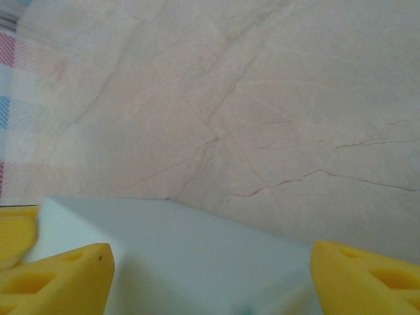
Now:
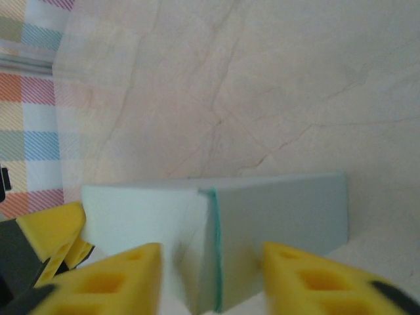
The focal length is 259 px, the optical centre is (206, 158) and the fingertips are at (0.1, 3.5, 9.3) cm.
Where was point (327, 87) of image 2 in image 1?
[344, 136]
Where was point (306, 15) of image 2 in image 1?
[335, 56]
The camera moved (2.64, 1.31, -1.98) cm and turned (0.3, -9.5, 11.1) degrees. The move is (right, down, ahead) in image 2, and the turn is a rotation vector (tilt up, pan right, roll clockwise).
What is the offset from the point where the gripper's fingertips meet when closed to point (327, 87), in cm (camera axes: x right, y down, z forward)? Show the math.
Match in image 1: (344, 136)
Lens distortion: small
Without the rotation = (344, 136) rotated by (-0.3, 9.5, -11.1) degrees = (397, 102)
Parallax in x = 397 - 327 = 70 px
Pixels from centre = 397 - 206 = 191 px
Depth = (focal length * move right - pixels from centre * move ahead) / parallax = (259 * 2.64 - 191 * (-1.98)) / 70 = (683.76 - (-378.18)) / 70 = 1061.94 / 70 = 15.2 cm
Right of the camera = (x - centre x) * depth / focal length = (327 - 206) * 15.2 / 259 = 7.1 cm
Down from the camera = (y - centre y) * depth / focal length = (87 - 158) * 15.2 / 259 = -4.2 cm
From the fingertips = (right, down, depth) - fingertips = (7.1, -4.2, 15.2) - (0.1, 3.5, 9.3) = (7.0, -7.7, 5.9) cm
Between the fingers? no
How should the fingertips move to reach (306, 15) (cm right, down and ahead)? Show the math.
Match in image 1: (335, 56)
Lens distortion: small
Without the rotation = (335, 56) rotated by (-0.3, 9.5, -11.1) degrees = (368, 18)
Parallax in x = 368 - 306 = 62 px
Pixels from centre = 368 - 206 = 162 px
Depth = (focal length * move right - pixels from centre * move ahead) / parallax = (259 * 2.64 - 162 * (-1.98)) / 62 = (683.76 - (-320.76)) / 62 = 1004.52 / 62 = 16.2 cm
Right of the camera = (x - centre x) * depth / focal length = (306 - 206) * 16.2 / 259 = 6.3 cm
Down from the camera = (y - centre y) * depth / focal length = (15 - 158) * 16.2 / 259 = -8.9 cm
From the fingertips = (right, down, depth) - fingertips = (6.3, -8.9, 16.2) - (0.1, 3.5, 9.3) = (6.2, -12.4, 6.9) cm
Between the fingers? no
